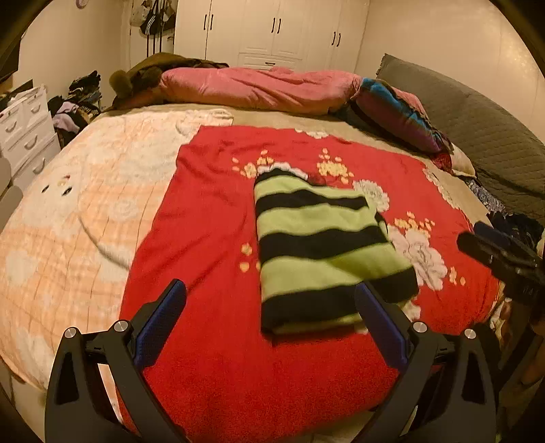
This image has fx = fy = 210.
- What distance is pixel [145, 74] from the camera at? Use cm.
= 65.1
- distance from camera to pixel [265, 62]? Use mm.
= 2041
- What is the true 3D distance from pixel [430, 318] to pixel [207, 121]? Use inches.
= 31.6
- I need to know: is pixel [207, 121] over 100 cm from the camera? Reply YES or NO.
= NO
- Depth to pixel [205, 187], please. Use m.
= 0.378
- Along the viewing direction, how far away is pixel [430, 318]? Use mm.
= 238
